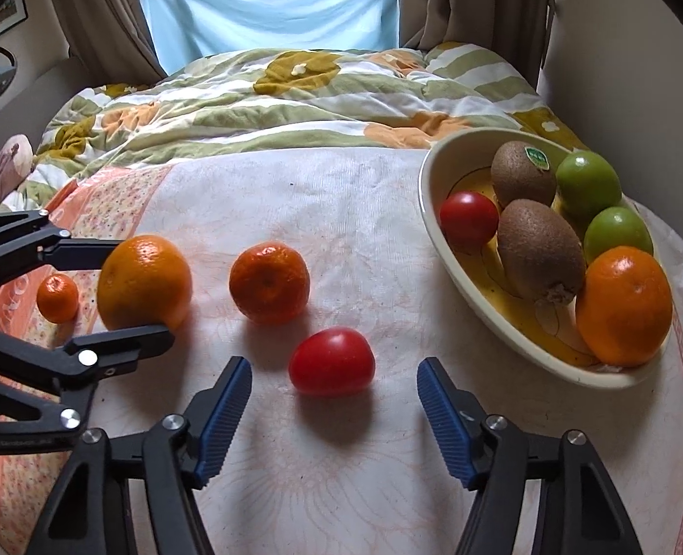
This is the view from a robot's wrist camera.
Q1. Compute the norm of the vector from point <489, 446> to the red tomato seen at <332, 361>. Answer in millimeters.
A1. 64

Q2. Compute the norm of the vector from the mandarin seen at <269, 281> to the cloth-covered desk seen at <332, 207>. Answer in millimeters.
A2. 81

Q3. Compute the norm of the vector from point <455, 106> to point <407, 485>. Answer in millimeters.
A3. 717

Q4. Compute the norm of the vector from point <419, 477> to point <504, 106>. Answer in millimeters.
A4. 900

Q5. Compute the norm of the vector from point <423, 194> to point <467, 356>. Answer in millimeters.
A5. 84

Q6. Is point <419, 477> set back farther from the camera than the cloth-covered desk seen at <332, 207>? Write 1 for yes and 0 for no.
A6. 0

